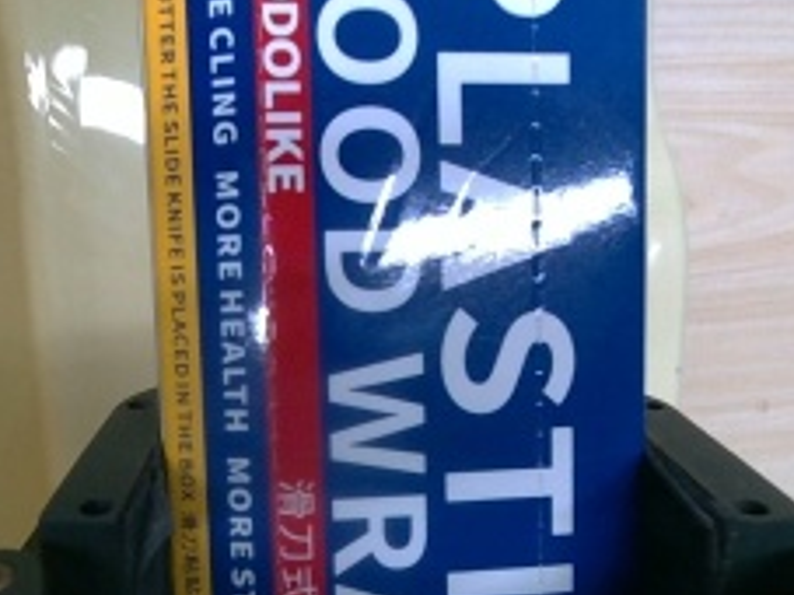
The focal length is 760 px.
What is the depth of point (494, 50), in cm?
7.9
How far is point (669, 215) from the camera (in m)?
0.139
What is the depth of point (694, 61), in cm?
28.7
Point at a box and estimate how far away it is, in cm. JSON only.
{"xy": [397, 113], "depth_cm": 7.9}
